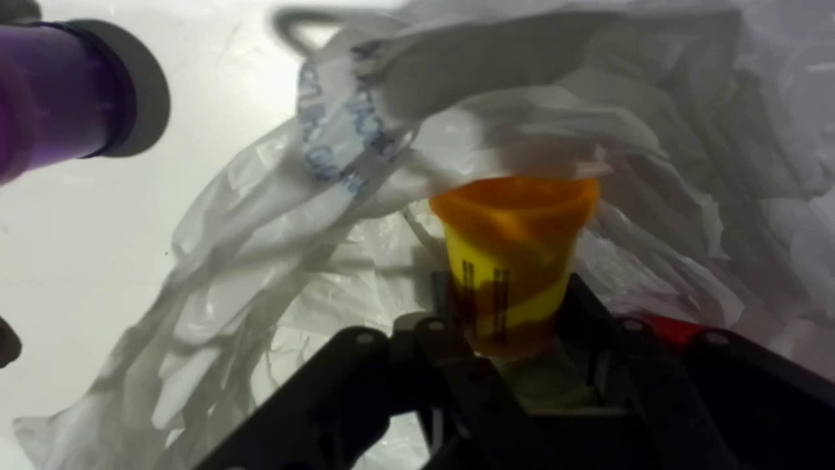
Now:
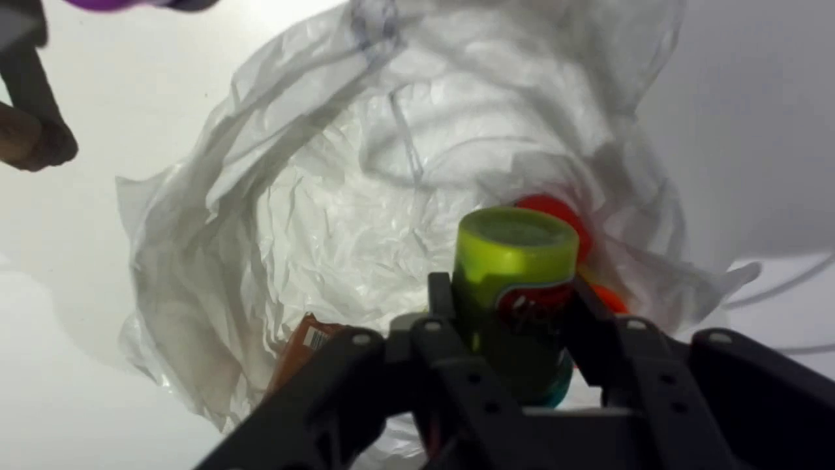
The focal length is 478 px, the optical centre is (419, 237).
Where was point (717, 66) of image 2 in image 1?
out of view
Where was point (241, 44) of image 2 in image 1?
[196, 179]
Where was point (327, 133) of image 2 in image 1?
[329, 276]
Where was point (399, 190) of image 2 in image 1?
hidden
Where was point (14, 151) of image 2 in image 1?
out of view
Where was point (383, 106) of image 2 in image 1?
[399, 227]
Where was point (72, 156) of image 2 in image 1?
[13, 354]
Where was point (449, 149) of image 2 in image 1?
hidden
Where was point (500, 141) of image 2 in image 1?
hidden
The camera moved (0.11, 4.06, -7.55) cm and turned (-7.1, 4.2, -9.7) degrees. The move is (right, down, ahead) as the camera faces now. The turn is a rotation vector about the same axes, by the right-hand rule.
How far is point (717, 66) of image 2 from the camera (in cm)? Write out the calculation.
Match in image 1: out of view, so can't triangulate
Depth by eye ≈ 23.9 cm
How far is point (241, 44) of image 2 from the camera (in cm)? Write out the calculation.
Match in image 1: (196, 179)
Lens distortion: small
Corrected for the turn = (196, 179) rotated by (7.1, -4.2, 9.7) degrees = (164, 72)
Shift in x = 164 - 241 = -77 px
Pixels from centre = 164 - 419 = -255 px
Depth = (focal length · move right - pixels from centre · move ahead) / shift = (478 · 0.11 - (-255) · (-7.55)) / (-77) = (52.58 - 1925.25) / (-77) = -1872.67 / (-77) = 24.3 cm
